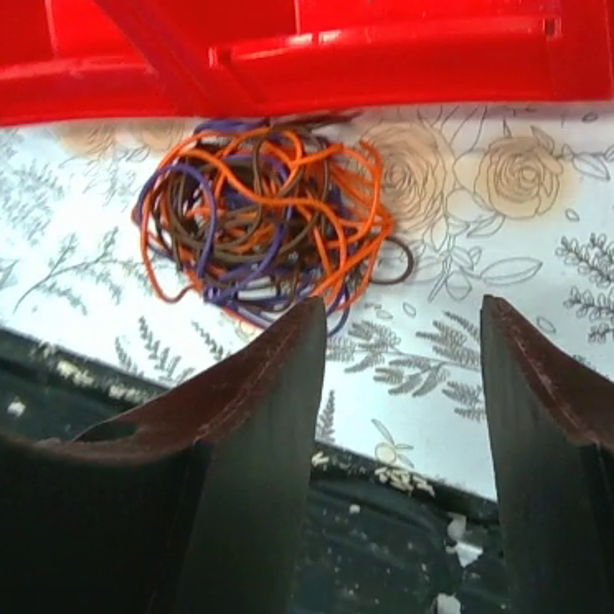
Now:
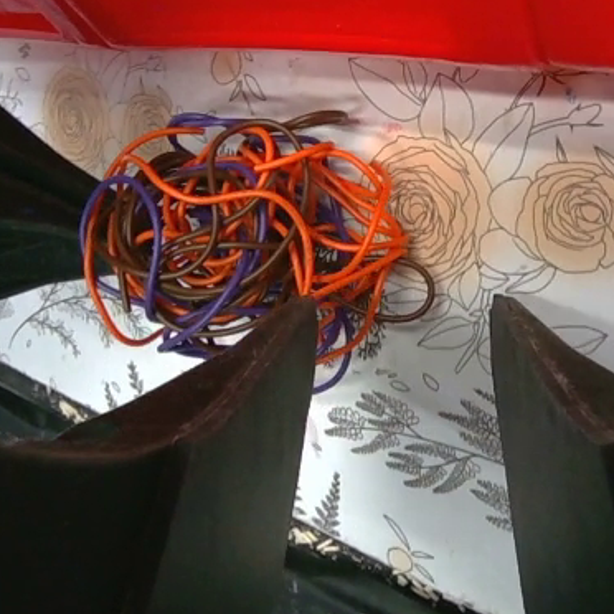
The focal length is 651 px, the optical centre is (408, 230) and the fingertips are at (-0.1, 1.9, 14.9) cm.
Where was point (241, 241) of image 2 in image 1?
[273, 218]
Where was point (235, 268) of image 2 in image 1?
[268, 239]
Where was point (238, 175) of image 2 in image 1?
[266, 165]
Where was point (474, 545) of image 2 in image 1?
[445, 434]
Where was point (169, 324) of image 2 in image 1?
[213, 283]
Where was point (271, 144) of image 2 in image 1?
[299, 145]
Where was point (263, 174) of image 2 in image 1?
[294, 168]
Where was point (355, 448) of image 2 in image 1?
[347, 368]
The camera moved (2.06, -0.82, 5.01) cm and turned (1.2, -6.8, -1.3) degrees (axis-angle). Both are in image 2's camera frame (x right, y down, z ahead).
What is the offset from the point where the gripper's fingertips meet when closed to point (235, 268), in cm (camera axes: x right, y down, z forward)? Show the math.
In image 1: (268, 239)
Lens distortion: small
Corrected for the turn = (268, 239) rotated by (-1.2, 6.8, 1.3) degrees = (347, 250)
Disparity in x = 347 - 235 = 112 px
Pixels from centre = 347 - 408 = -61 px
Depth = (focal length * move right - pixels from centre * move ahead) / disparity = (651 * 2.06 - (-61) * 5.01) / 112 = (1341.06 - (-305.61)) / 112 = 1646.67 / 112 = 14.7 cm
Right of the camera = (x - centre x) * depth / focal length = (235 - 408) * 14.7 / 651 = -3.9 cm
Down from the camera = (y - centre y) * depth / focal length = (268 - 230) * 14.7 / 651 = 0.9 cm
From the fingertips = (right, down, depth) - fingertips = (-3.9, 0.9, 14.7) - (-0.1, 1.9, 14.9) = (-3.8, -1.0, -0.2) cm
Between the fingers? maybe
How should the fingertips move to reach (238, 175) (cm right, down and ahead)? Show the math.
In image 1: (266, 165)
Lens distortion: small
Corrected for the turn = (266, 165) rotated by (-1.2, 6.8, 1.3) degrees = (347, 178)
Disparity in x = 347 - 238 = 109 px
Pixels from centre = 347 - 408 = -61 px
Depth = (focal length * move right - pixels from centre * move ahead) / disparity = (651 * 2.06 - (-61) * 5.01) / 109 = (1341.06 - (-305.61)) / 109 = 1646.67 / 109 = 15.1 cm
Right of the camera = (x - centre x) * depth / focal length = (238 - 408) * 15.1 / 651 = -3.9 cm
Down from the camera = (y - centre y) * depth / focal length = (175 - 230) * 15.1 / 651 = -1.3 cm
From the fingertips = (right, down, depth) - fingertips = (-3.9, -1.3, 15.1) - (-0.1, 1.9, 14.9) = (-3.8, -3.2, 0.2) cm
Between the fingers? no
